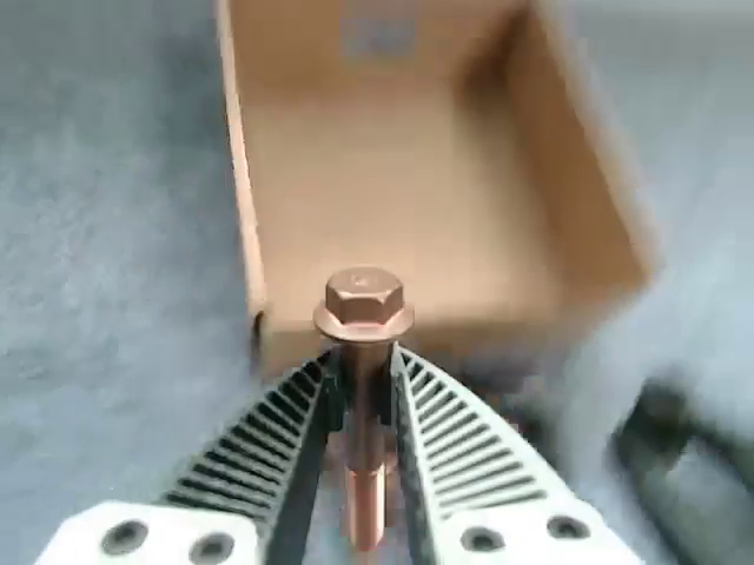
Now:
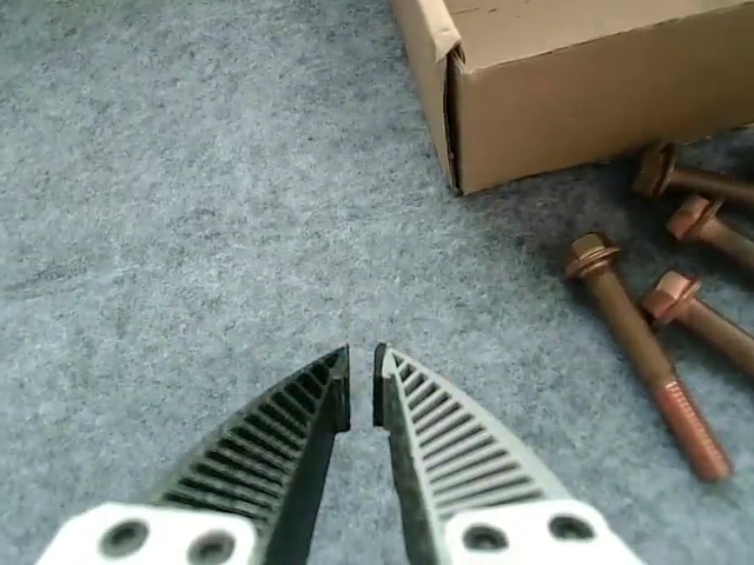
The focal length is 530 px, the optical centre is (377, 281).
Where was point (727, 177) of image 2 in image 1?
hidden
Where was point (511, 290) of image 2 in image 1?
hidden
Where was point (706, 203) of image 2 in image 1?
hidden
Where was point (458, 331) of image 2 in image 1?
hidden
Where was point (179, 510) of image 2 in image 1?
on the gripper
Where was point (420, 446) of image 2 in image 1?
on the gripper
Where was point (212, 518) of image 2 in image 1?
on the gripper
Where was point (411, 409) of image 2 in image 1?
on the gripper
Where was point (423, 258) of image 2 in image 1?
hidden
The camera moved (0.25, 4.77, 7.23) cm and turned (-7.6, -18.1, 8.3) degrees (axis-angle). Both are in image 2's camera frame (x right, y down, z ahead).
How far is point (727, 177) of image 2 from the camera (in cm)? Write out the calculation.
Match in image 1: hidden, so can't triangulate
Depth by eye ≈ 16.1 cm
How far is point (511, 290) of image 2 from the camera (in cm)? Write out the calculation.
Match in image 1: hidden, so can't triangulate
Depth by eye ≈ 17.0 cm
